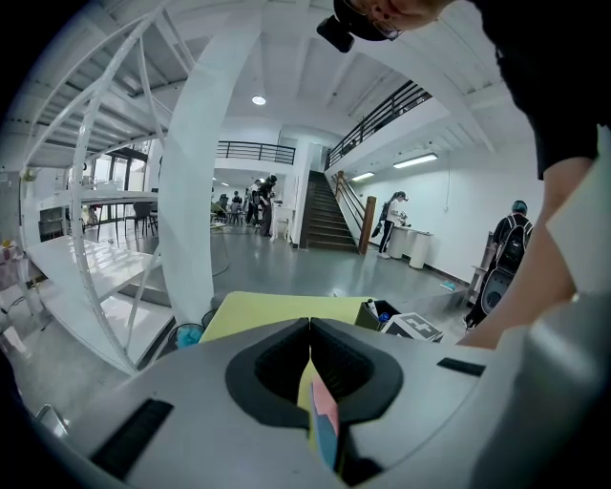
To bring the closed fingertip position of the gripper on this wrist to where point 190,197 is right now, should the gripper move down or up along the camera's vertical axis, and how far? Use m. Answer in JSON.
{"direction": "up", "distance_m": 0.332}

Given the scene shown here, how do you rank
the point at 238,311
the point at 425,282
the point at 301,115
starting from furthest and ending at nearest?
the point at 301,115
the point at 425,282
the point at 238,311

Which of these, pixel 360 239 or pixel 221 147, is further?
pixel 221 147

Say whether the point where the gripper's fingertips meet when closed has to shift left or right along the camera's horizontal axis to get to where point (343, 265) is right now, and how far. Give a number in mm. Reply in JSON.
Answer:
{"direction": "right", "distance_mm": 552}

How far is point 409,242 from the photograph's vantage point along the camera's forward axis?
2.956 m

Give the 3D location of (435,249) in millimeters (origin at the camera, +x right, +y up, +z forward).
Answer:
(2605, -35, 2371)

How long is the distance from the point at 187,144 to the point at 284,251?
6.601 ft

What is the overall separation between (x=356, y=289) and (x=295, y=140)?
5.874 metres

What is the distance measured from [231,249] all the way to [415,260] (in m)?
3.397

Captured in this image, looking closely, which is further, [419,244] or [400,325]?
[419,244]

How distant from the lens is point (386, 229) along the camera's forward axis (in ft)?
9.872

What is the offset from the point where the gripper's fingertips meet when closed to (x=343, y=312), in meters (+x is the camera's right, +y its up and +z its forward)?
(0.117, -0.174, 0.364)

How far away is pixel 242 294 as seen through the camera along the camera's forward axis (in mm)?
490

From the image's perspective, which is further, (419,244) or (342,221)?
(342,221)

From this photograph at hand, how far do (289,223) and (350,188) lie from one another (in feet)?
6.689

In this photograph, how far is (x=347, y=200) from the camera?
3.968 meters

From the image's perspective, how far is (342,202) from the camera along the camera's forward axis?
424.4 cm

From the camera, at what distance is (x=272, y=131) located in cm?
459.8

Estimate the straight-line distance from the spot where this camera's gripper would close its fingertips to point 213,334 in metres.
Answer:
0.353

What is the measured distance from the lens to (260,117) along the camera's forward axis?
429.9 centimetres

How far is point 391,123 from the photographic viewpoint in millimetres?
2023

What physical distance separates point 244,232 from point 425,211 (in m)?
4.252

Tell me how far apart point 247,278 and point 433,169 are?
405.9 cm

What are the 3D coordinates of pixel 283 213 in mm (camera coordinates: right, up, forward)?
(-519, 732, 2988)

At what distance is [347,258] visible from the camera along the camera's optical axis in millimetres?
2562

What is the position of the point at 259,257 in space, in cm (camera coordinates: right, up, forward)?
(-70.2, -13.7, 203.6)

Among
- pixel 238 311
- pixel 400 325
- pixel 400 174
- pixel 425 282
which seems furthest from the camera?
pixel 400 174
